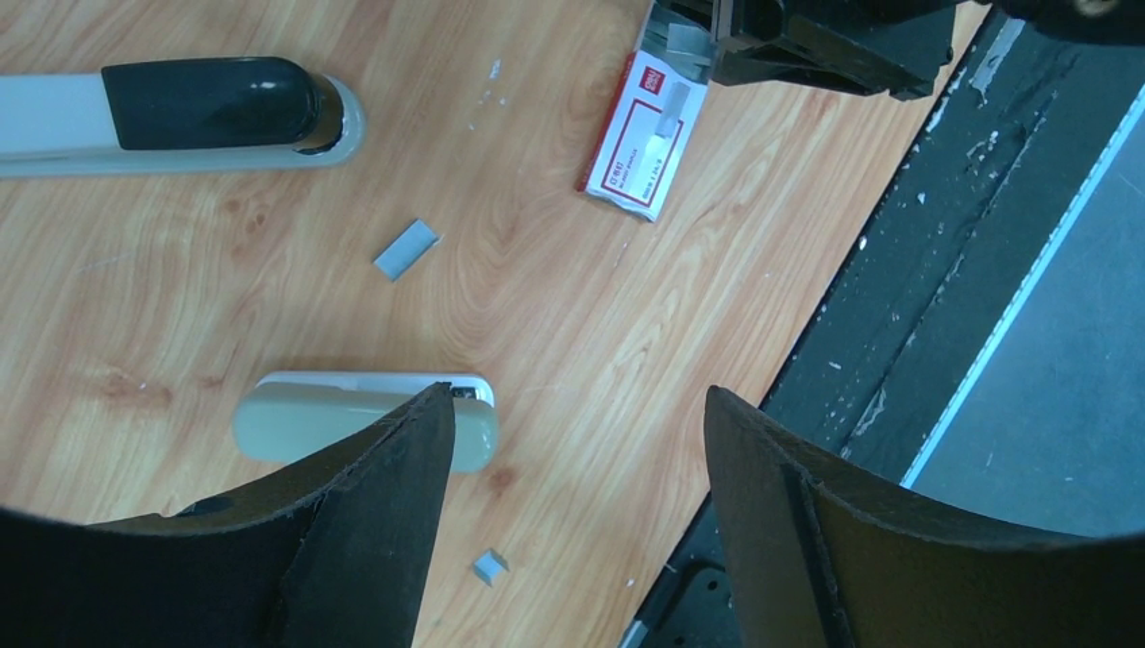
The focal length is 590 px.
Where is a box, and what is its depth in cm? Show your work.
Location: (662, 88)
Opposite edges: (614, 97), (693, 127)
Size in pixels = sqrt((693 - 614)^2 + (127 - 97)^2) = 85 px
True size: about 4.0 cm
Distance from the camera = focal length * true size / size in pixels = 590 * 4.0 / 85 = 27.8 cm
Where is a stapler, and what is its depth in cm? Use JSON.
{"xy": [200, 114], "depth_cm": 18.3}
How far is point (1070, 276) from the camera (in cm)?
36.7
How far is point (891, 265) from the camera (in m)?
0.333
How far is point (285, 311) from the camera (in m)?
0.257
